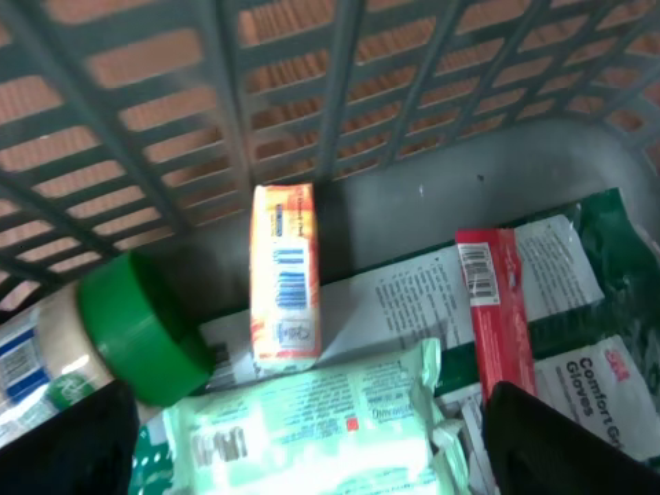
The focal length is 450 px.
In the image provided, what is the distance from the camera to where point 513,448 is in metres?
0.084

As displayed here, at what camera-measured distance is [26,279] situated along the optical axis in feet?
0.629

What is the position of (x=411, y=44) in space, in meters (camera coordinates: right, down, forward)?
(0.026, -0.065, 0.143)

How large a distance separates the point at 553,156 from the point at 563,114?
0.024 m

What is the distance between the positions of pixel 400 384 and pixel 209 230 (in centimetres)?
11.8

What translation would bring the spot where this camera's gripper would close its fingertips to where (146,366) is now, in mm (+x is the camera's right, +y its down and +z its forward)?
(-62, 10, 65)

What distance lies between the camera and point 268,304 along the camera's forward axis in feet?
0.567

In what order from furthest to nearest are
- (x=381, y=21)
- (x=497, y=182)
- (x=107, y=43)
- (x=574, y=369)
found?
(x=497, y=182) > (x=574, y=369) > (x=381, y=21) > (x=107, y=43)

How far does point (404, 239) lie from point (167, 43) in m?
0.169

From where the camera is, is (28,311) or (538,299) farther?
(538,299)

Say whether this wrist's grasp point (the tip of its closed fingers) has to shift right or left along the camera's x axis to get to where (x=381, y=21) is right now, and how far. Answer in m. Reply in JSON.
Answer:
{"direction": "right", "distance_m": 0.020}

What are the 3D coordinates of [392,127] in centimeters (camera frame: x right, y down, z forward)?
(2.7, -5.3, 19.8)

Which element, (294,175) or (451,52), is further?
(294,175)

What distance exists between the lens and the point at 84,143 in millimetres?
125

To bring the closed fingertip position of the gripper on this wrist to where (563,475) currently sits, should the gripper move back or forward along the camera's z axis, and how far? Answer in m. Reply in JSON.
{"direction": "back", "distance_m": 0.026}

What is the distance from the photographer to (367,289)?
0.230 m

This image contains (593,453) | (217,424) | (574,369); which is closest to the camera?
(593,453)

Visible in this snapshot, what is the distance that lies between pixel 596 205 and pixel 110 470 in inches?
10.65

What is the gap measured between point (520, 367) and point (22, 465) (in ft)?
0.706

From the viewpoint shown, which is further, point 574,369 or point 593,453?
point 574,369

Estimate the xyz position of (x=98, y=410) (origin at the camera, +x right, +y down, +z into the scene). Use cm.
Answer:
(-4.1, 2.9, 7.7)

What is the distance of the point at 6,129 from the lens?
107 millimetres

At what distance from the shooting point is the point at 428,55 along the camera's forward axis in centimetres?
15.4

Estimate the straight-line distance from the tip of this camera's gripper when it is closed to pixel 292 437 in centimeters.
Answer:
11.1

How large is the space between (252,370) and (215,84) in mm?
139

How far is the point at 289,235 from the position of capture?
0.183 meters

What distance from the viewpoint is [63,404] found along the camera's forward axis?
0.152 meters
